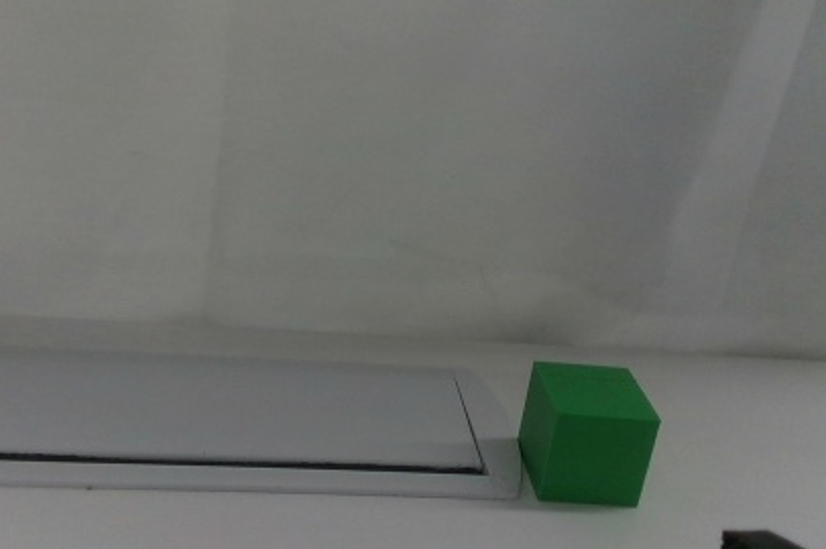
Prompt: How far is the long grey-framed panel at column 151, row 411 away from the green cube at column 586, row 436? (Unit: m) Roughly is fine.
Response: About 0.21 meters

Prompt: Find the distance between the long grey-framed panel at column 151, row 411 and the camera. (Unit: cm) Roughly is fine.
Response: About 46 centimeters

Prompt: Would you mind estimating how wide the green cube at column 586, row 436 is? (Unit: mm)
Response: About 64 millimeters

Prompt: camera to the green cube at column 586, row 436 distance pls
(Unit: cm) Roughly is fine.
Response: About 43 centimeters

